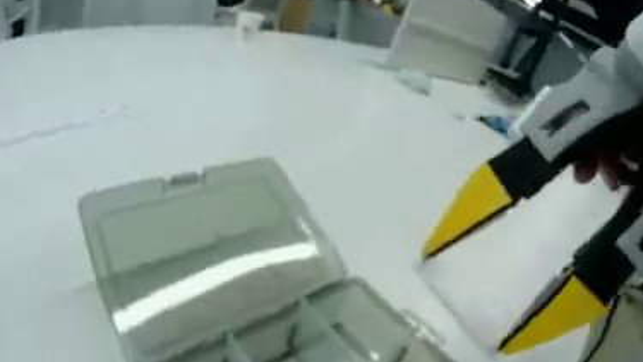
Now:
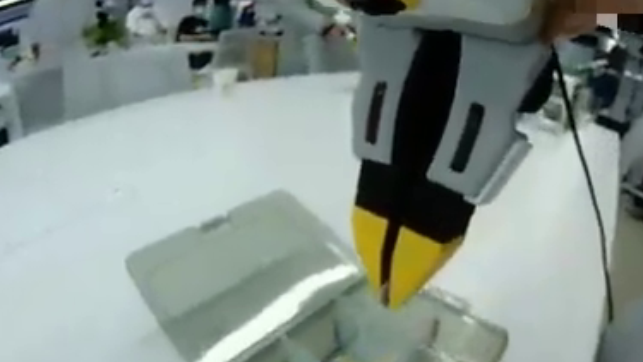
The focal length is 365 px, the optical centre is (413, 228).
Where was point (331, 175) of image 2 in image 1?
[329, 151]
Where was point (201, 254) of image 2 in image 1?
[162, 211]
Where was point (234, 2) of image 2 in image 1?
out of view
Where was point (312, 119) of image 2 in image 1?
[326, 86]
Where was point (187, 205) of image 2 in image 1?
[170, 145]
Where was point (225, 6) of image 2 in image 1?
out of view
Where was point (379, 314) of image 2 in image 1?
[344, 326]
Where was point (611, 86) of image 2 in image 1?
hidden
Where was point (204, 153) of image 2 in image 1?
[205, 94]
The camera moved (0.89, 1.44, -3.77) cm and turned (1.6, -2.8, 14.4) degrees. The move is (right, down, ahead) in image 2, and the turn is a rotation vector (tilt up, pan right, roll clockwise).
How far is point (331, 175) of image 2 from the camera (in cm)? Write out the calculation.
Match in image 1: (329, 151)
Lens distortion: small
With the camera's turn undone = (329, 151) rotated by (-1.6, 2.8, -14.4) degrees = (333, 183)
Shift in y = 183 - 175 = 8 px, too small to triangulate
Estimated depth ≈ 54.1 cm
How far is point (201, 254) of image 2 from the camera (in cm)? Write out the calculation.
Match in image 1: (162, 211)
Lens distortion: too large to triangulate
Estimated depth ≈ 24.4 cm
